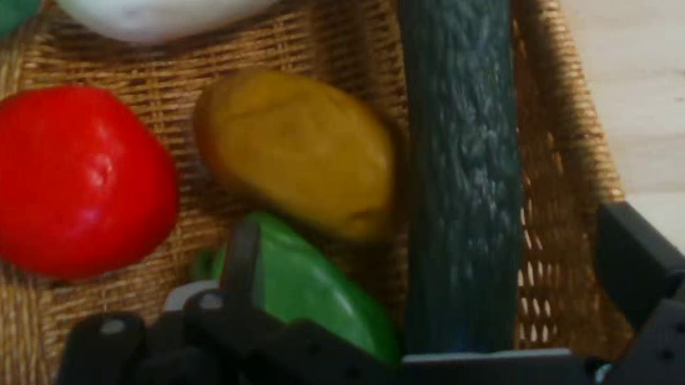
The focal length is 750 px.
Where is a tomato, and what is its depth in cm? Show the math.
Pixel: (70, 183)
Edge pixels: (39, 90), (100, 273)
Apparent size = √((100 − 39)² + (273 − 90)²) = 193 px
Real size ≈ 7.0 cm
Distance from the camera = focal length × real size ÷ apparent size = 750 × 7.0 ÷ 193 = 27.2 cm
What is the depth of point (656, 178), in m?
0.31
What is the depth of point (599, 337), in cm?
24.8
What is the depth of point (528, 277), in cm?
28.0
